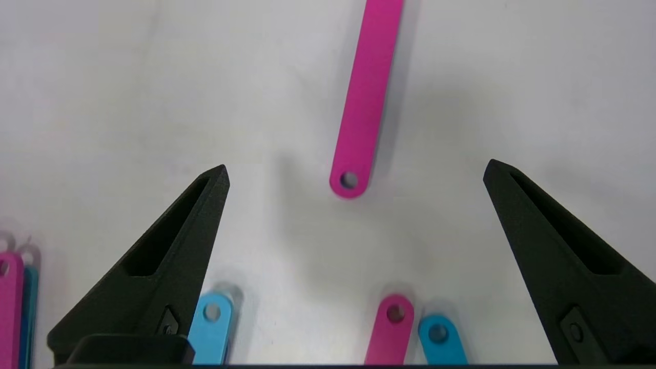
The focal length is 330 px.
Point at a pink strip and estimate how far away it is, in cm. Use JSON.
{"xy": [374, 53], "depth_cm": 17.6}
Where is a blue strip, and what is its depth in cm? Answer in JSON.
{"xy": [438, 332], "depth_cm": 16.3}
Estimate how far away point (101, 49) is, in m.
0.212
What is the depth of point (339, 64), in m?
0.192
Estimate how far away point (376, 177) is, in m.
0.180
